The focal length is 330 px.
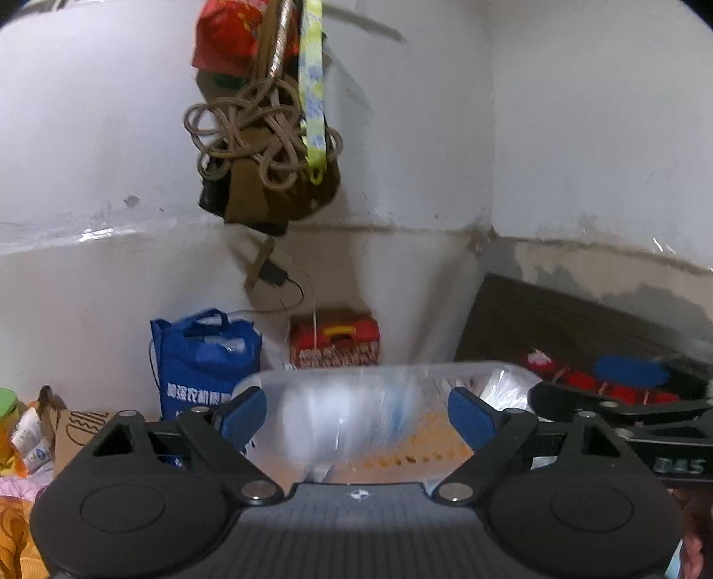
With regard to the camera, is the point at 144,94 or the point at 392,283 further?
the point at 392,283

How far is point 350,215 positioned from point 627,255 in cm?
85.6

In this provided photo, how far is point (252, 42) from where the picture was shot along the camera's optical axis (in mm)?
477

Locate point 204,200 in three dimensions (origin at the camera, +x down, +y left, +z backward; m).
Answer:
(-0.211, 0.277, -0.538)

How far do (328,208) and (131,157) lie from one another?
53.8cm

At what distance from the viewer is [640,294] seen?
2.353ft

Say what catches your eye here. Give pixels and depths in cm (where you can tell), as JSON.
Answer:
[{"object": "clear plastic basket", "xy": [450, 450]}, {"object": "blue label", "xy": [401, 407]}, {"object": "cardboard box", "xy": [71, 428]}, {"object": "blue bag", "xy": [205, 356], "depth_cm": 66.2}, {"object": "dark board", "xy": [579, 329], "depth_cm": 85.4}, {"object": "red box", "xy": [334, 341], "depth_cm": 93.1}]

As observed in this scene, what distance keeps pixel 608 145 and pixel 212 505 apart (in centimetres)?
121.1

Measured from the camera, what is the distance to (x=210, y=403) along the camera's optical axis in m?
0.666

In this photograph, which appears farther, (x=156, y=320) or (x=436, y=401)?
(x=156, y=320)

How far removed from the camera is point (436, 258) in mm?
1105

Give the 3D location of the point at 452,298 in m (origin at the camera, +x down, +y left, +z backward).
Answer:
(-0.064, -0.354, -1.193)

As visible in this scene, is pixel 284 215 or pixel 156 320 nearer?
pixel 284 215

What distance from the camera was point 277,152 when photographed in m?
0.532

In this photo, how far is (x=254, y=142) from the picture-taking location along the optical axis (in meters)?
0.522

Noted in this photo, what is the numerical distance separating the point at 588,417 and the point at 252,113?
64.0 centimetres

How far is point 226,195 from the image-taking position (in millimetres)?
544

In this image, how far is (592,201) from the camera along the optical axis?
0.823m
